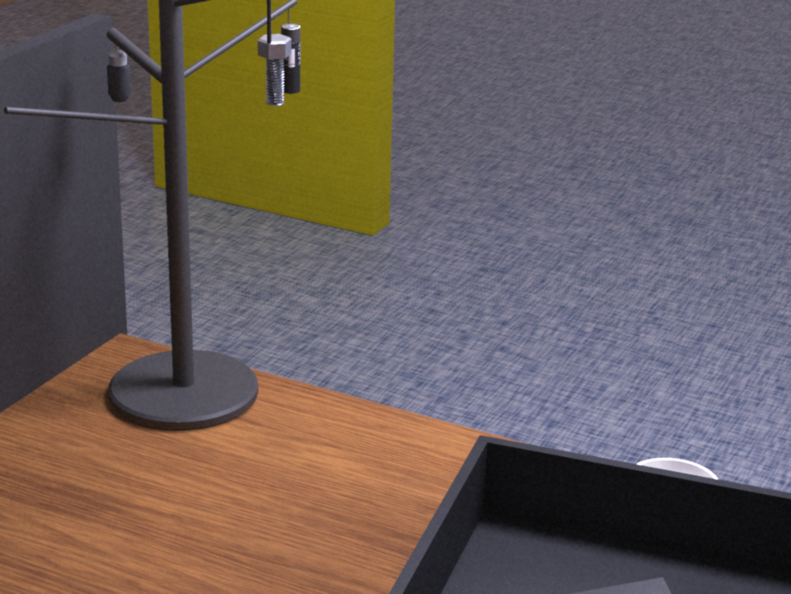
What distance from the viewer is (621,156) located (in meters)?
4.203

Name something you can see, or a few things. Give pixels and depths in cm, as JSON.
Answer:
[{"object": "bolt", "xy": [274, 65], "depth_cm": 141.2}]

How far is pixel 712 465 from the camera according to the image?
9.347 feet

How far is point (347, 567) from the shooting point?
4.590 feet

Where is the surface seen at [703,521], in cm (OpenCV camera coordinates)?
(26.1, 19.0, 140.7)

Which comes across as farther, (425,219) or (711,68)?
(711,68)

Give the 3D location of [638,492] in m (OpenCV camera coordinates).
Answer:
(0.207, 0.166, 1.416)

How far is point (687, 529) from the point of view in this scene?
1.415m

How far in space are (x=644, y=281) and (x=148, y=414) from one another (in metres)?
2.078

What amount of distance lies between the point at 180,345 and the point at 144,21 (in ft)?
12.170

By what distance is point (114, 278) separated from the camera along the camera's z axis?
5.730ft

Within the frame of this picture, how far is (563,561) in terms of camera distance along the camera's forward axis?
1409 mm

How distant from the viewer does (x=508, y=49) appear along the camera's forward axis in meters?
5.011

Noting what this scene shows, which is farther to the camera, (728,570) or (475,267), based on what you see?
(475,267)

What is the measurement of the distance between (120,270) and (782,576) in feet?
2.488

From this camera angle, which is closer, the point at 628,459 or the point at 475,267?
the point at 628,459

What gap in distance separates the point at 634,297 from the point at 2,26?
8.212 ft

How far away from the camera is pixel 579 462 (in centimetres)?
142.2
